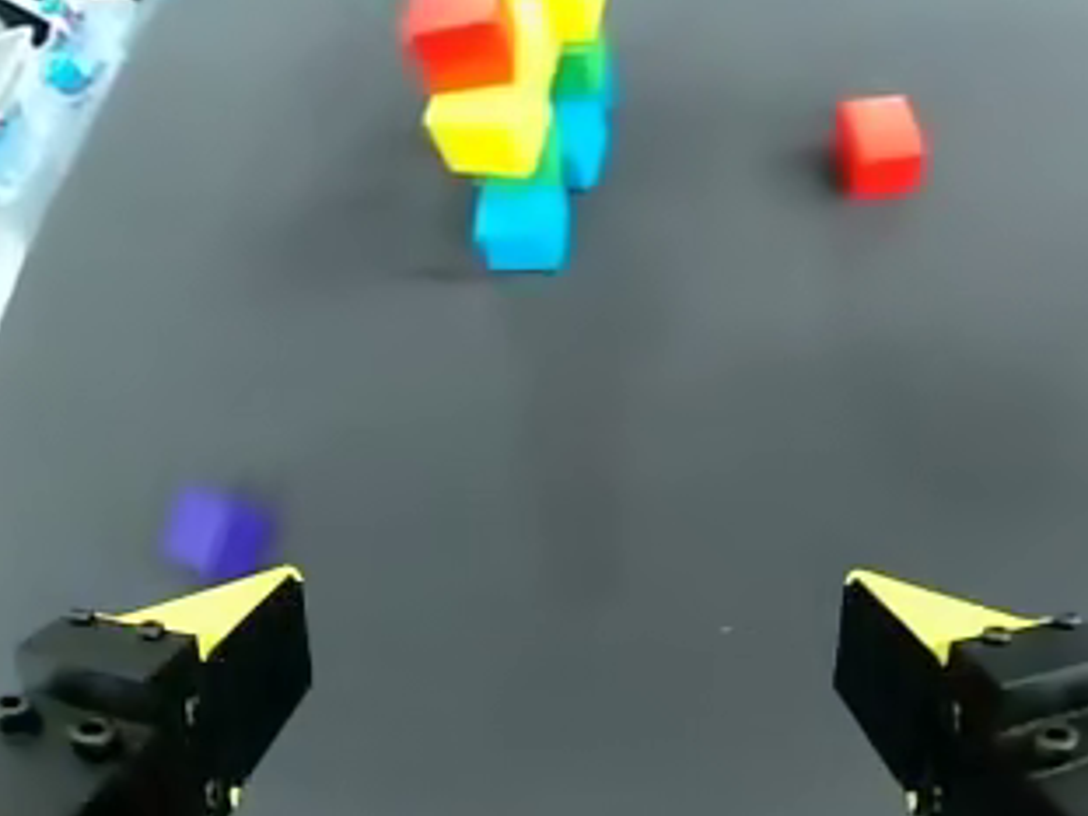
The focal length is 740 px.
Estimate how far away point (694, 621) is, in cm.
23.9
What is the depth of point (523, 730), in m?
0.234
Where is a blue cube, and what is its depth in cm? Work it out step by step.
Location: (523, 218)
Endpoints: (474, 227), (568, 227)
Size in pixels = 568 - 474 = 94 px
True size ~ 3.7 cm
Depth = focal length * true size / size in pixels = 740 * 3.7 / 94 = 29.1 cm
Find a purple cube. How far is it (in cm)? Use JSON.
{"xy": [222, 534], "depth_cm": 25.5}
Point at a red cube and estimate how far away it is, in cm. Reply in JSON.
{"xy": [879, 141], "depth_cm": 26.7}
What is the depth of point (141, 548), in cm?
29.1
